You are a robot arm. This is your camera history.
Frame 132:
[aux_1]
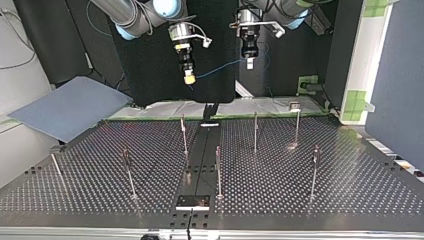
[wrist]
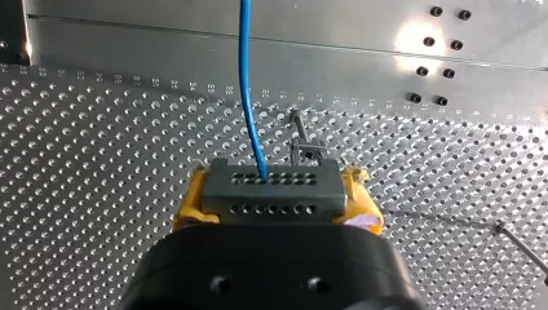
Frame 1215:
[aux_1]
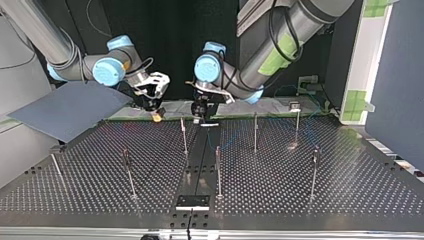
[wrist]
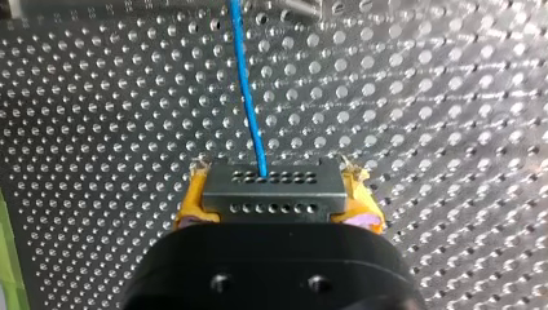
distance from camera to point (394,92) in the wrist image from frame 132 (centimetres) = 45.2
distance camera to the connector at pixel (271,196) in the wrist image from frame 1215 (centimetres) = 11.1
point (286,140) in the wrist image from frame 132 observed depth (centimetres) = 47.4
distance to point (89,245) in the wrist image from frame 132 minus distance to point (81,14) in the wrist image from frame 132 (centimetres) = 11.4
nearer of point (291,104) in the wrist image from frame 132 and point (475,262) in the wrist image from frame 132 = point (291,104) in the wrist image from frame 132
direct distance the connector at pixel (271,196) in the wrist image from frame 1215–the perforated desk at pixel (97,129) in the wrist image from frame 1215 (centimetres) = 33.0
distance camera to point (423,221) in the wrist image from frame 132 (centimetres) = 51.8
